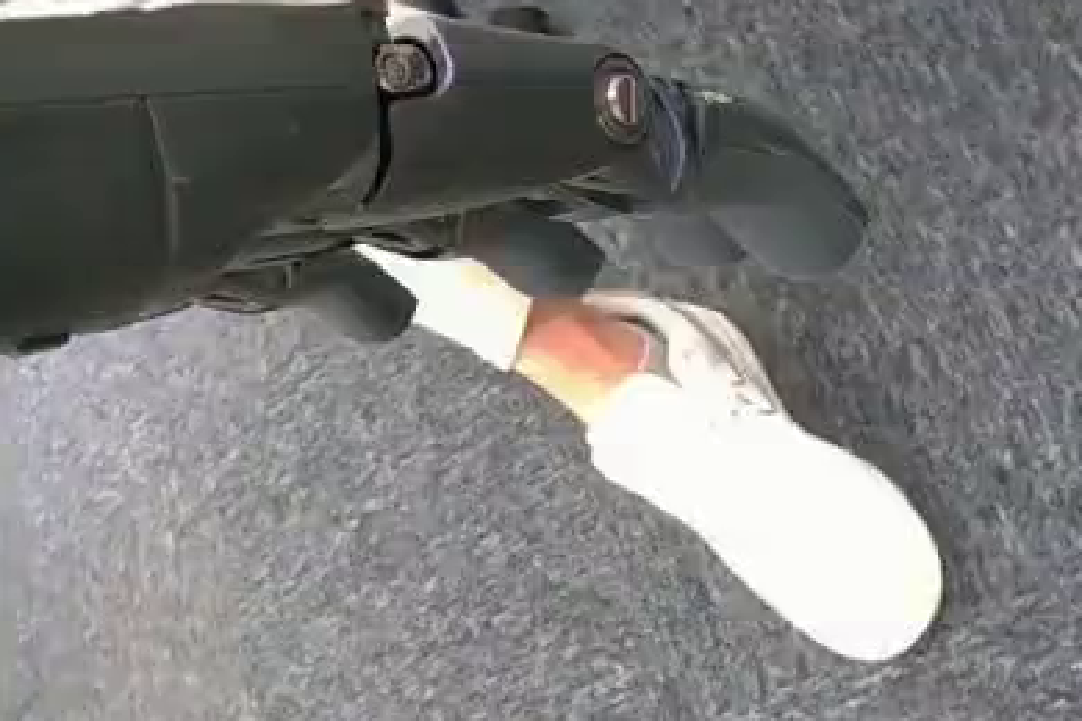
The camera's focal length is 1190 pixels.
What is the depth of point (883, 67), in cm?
71.1
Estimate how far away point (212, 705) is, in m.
1.17
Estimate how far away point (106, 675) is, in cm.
132.9
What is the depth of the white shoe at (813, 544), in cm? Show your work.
Actual span ~ 21.0 cm
Edges: (641, 371), (911, 642)
Apparent span = sqrt((911 - 641)**2 + (642 - 371)**2) = 383 px
Distance = focal length * actual span / apparent span = 1190 * 21.0 / 383 = 65.2 cm
